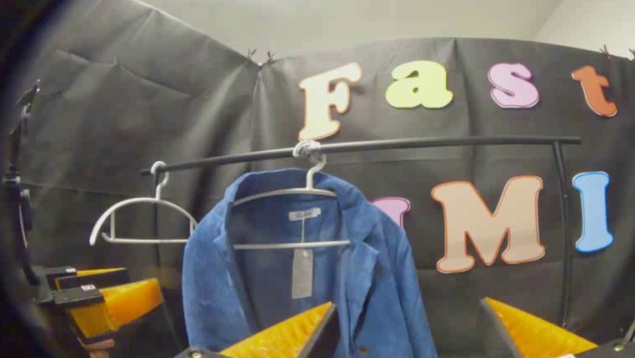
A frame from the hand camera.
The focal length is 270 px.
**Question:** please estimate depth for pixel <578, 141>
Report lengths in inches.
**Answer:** It's about 12.4 inches away.

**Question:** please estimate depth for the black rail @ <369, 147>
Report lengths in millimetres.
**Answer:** Depth: 429 millimetres.

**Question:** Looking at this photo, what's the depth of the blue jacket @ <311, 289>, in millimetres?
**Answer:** About 410 millimetres.

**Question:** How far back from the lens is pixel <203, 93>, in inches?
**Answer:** Maybe 35.6 inches.

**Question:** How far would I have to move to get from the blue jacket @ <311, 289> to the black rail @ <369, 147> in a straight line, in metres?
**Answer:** About 0.283 metres.

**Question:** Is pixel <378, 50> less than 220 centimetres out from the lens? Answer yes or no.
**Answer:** Yes

